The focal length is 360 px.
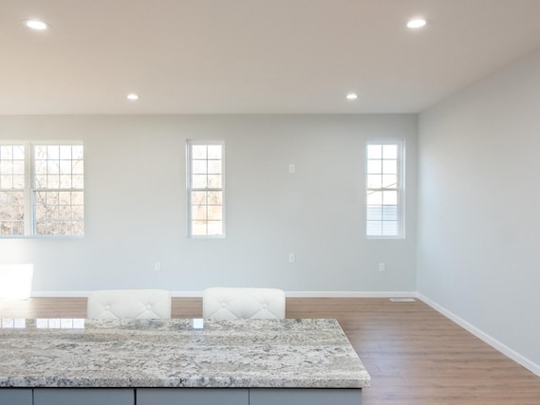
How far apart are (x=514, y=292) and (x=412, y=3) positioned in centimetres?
254

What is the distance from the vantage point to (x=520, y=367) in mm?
3041

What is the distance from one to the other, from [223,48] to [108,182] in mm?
3074

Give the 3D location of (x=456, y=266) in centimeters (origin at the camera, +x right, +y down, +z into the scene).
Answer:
(209, 72, 414)

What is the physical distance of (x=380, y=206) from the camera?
525cm

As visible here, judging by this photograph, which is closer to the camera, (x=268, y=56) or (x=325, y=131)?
(x=268, y=56)

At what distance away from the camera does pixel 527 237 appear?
9.99ft

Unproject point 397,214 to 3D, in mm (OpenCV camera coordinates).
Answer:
(1835, 178, 5283)

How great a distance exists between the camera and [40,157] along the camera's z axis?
5.13 meters

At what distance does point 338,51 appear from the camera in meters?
2.88

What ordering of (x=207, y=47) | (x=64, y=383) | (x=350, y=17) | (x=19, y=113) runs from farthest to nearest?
(x=19, y=113)
(x=207, y=47)
(x=350, y=17)
(x=64, y=383)

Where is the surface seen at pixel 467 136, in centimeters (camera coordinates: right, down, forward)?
(212, -71, 395)

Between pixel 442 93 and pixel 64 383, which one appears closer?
pixel 64 383

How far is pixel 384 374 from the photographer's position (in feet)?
9.58

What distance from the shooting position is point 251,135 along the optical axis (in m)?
5.07

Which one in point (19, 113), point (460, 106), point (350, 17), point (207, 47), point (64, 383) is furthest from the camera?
point (19, 113)

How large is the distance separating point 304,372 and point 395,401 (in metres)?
1.74

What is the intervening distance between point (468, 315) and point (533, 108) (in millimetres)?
2160

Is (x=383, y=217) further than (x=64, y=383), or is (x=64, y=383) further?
(x=383, y=217)

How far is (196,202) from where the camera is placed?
5.18 m

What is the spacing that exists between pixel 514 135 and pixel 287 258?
3014 mm

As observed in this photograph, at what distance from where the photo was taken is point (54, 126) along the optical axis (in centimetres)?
498

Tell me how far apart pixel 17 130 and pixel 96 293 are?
13.6ft
